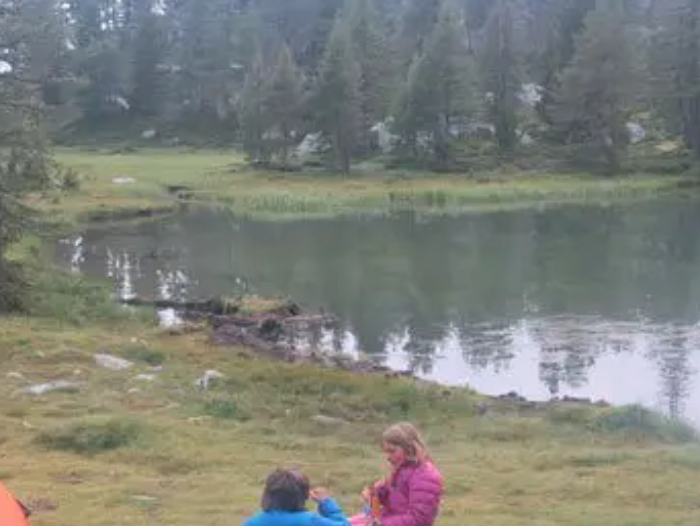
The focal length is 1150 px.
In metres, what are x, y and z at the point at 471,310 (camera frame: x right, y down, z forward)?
(3.90, 1.55, 37.39)

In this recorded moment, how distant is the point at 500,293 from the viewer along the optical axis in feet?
133

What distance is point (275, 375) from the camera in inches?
942

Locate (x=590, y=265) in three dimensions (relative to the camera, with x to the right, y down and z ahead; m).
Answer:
(9.61, 0.15, 47.16)

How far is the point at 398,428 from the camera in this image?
10808 millimetres

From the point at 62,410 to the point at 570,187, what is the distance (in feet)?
206

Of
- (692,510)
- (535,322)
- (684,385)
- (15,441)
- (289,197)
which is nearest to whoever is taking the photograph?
(692,510)

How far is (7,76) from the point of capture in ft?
105

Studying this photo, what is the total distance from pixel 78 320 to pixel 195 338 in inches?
151

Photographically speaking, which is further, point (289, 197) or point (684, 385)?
point (289, 197)

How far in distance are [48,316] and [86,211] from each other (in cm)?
3588

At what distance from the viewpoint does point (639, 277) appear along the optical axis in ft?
144

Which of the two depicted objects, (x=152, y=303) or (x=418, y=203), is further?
(x=418, y=203)

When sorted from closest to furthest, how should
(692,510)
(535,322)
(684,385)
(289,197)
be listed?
(692,510), (684,385), (535,322), (289,197)

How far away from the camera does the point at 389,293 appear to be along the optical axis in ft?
133

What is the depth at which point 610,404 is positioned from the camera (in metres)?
23.2

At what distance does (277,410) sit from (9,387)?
5356 mm

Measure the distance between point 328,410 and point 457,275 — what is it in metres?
23.8

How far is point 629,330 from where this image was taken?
110ft

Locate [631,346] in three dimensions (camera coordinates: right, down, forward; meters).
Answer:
(7.52, 2.29, 31.32)

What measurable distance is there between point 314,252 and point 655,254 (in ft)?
48.2

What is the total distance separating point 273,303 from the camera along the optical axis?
34.8 metres

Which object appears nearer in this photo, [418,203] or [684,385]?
[684,385]
